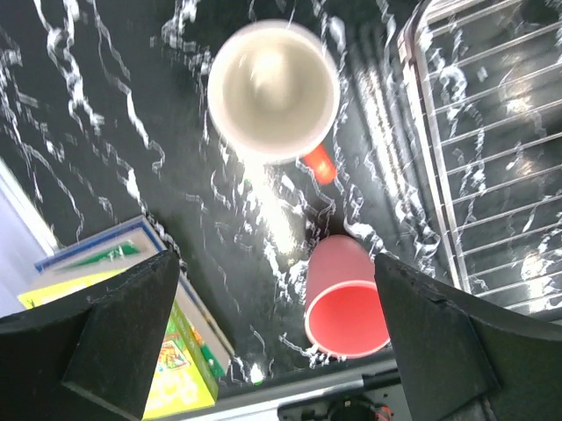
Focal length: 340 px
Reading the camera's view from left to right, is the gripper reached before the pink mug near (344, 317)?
yes
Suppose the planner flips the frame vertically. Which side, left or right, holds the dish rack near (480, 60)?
right
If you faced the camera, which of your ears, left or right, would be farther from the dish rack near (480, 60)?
right
